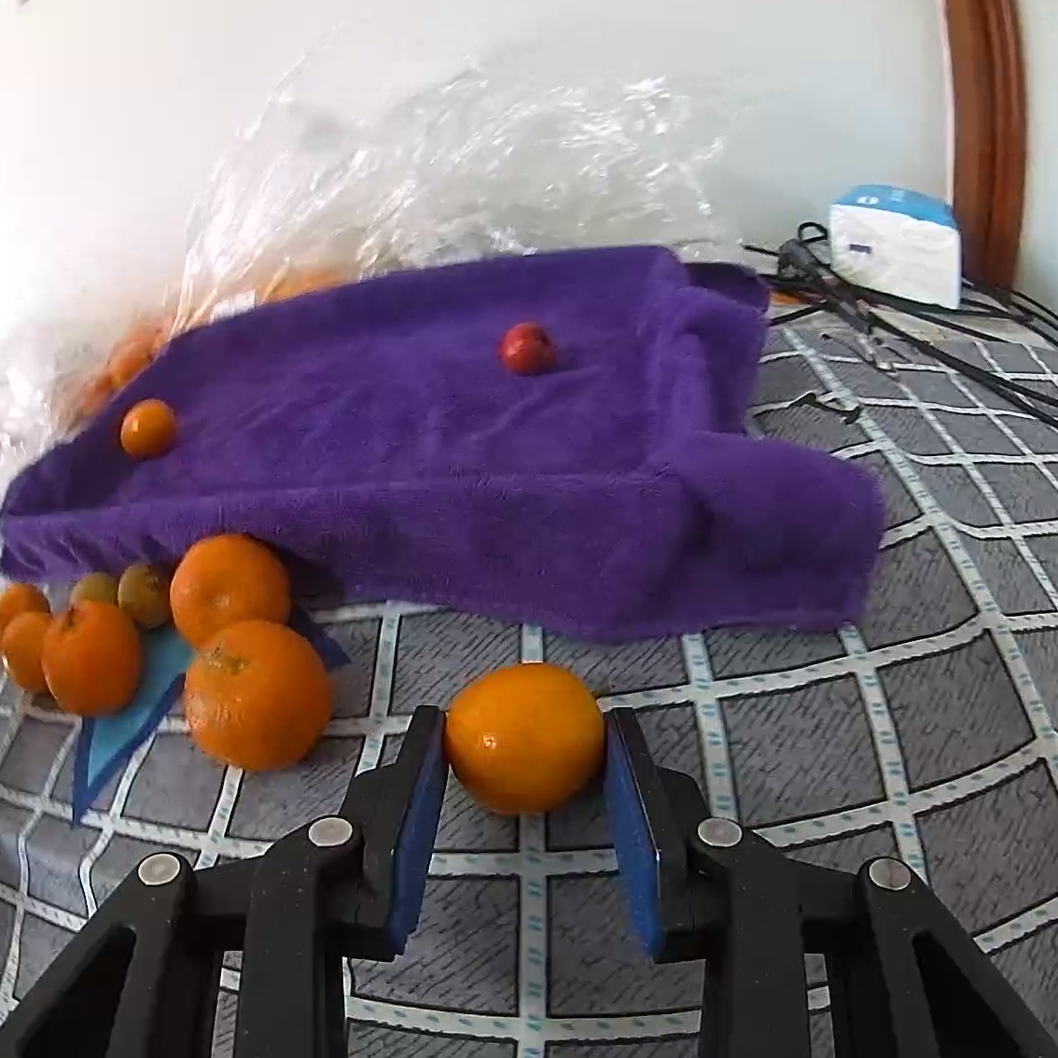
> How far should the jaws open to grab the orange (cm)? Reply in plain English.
About 3.1 centimetres, judging by the image.
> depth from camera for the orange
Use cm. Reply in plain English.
Estimated at 10.3 centimetres.
